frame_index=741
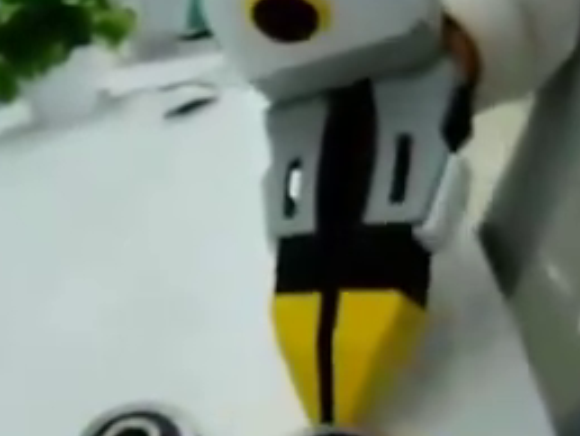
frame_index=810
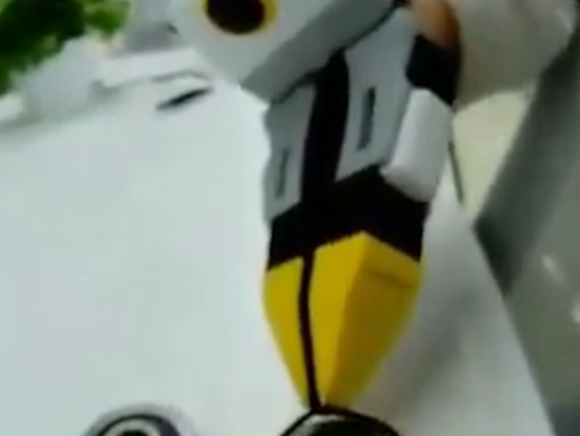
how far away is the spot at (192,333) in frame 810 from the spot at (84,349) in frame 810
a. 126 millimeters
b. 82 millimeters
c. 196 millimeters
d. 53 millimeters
d
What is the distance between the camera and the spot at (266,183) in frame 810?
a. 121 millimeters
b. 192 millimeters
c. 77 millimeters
b
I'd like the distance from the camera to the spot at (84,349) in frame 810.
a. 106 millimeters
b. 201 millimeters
b
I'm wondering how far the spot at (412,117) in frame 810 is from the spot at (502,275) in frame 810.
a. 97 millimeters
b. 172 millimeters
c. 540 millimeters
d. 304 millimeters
b
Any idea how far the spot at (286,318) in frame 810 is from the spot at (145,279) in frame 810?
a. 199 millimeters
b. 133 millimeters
b
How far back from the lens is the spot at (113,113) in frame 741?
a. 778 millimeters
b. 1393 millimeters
a
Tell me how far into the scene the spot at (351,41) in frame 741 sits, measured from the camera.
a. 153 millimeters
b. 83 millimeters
a
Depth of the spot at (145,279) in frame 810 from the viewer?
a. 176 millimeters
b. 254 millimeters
b
